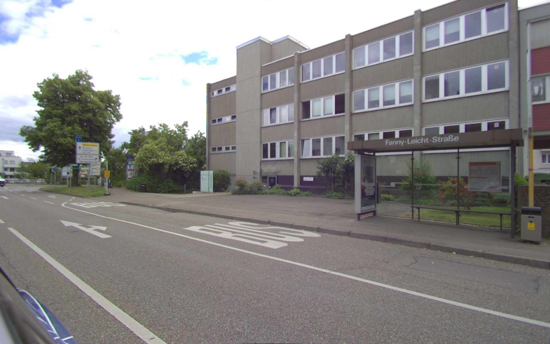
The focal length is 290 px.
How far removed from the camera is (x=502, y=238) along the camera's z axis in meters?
7.02

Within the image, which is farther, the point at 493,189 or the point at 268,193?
the point at 268,193

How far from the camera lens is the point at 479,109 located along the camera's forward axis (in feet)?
54.6

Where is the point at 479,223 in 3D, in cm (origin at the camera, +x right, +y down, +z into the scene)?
(649, 160, 890)

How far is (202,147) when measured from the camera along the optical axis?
34.8 meters

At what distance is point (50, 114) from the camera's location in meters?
33.5

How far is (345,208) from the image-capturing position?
1552cm

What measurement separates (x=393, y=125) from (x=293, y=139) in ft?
27.8

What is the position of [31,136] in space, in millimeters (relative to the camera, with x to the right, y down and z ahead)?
(-28199, -3982, 33712)

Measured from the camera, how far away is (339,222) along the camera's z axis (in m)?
9.54

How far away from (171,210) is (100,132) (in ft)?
91.5

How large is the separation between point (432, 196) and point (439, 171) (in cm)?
265

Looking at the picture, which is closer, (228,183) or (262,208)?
(262,208)

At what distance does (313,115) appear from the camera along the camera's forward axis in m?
24.4

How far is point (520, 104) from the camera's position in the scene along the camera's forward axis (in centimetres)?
1584

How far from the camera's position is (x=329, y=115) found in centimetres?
2349

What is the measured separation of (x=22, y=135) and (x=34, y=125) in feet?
6.11

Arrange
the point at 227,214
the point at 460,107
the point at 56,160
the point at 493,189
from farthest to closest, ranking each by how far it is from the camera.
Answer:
the point at 56,160 → the point at 460,107 → the point at 227,214 → the point at 493,189

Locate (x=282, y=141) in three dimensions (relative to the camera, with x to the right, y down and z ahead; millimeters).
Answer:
(1051, -2646, 26496)

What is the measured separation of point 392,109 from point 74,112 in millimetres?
34680

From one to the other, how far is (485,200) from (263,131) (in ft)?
66.8

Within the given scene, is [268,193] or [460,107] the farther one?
[268,193]

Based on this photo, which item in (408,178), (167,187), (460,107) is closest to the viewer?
(460,107)
